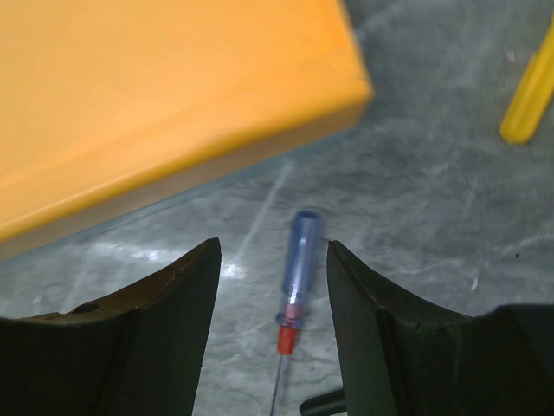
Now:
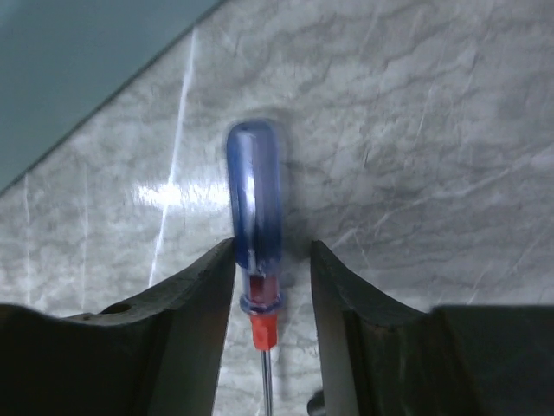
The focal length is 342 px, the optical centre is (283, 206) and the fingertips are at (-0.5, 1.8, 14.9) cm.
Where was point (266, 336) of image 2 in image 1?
[290, 344]
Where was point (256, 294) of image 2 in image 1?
[289, 313]
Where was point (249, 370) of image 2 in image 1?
[261, 377]
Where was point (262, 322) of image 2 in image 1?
[288, 333]
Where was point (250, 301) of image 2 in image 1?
[287, 317]
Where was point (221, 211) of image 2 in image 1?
[276, 259]
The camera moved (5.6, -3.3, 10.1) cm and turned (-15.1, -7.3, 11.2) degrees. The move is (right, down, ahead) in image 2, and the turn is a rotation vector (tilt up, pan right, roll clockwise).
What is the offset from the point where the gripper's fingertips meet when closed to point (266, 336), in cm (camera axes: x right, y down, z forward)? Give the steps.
Match in image 1: (290, 344)
Lens distortion: small
With the camera's turn undone = (290, 344) rotated by (15.1, 7.3, -11.2) degrees = (349, 241)
Disparity in y = 241 − 336 = -95 px
Pixels from centre = 241 − 206 = 35 px
Depth = (focal length × move down − pixels from centre × move ahead) / disparity = (342 × (-3.3) − 35 × 10.1) / (-95) = (-1128.6 − 353.5) / (-95) = -1482.1 / (-95) = 15.6 cm
Right of the camera = (x − centre x) × depth / focal length = (266 − 283) × 15.6 / 342 = -0.8 cm
Down from the camera = (y − centre y) × depth / focal length = (336 − 206) × 15.6 / 342 = 5.9 cm
Offset = (right, down, depth) − fingertips = (-0.8, 5.9, 15.6) − (-0.5, 1.8, 14.9) = (-0.3, 4.1, 0.7) cm
Between the fingers? no
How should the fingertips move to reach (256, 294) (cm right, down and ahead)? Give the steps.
Match in image 1: (289, 313)
Lens distortion: small
With the camera's turn undone = (289, 313) rotated by (15.1, 7.3, -11.2) degrees = (343, 214)
Disparity in x = 343 − 256 = 87 px
Pixels from centre = 343 − 283 = 60 px
Depth = (focal length × move right − pixels from centre × move ahead) / disparity = (342 × 5.6 − 60 × 10.1) / 87 = (1915.2 − 606) / 87 = 1309.2 / 87 = 15.0 cm
Right of the camera = (x − centre x) × depth / focal length = (256 − 283) × 15.0 / 342 = -1.2 cm
Down from the camera = (y − centre y) × depth / focal length = (294 − 206) × 15.0 / 342 = 3.9 cm
Offset = (right, down, depth) − fingertips = (-1.2, 3.9, 15.0) − (-0.5, 1.8, 14.9) = (-0.7, 2.1, 0.1) cm
Between the fingers? maybe
